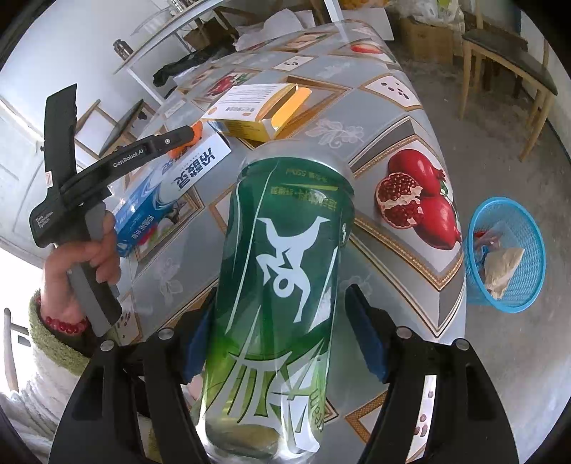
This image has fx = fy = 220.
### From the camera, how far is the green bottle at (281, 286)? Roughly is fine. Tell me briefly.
0.08 m, roughly.

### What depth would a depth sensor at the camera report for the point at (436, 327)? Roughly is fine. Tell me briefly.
Close to 0.10 m.

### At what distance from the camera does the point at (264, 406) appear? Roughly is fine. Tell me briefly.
Close to 0.07 m.

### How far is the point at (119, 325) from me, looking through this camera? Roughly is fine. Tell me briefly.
It's about 0.20 m away.

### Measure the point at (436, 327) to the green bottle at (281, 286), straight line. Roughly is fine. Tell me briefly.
About 0.10 m apart.

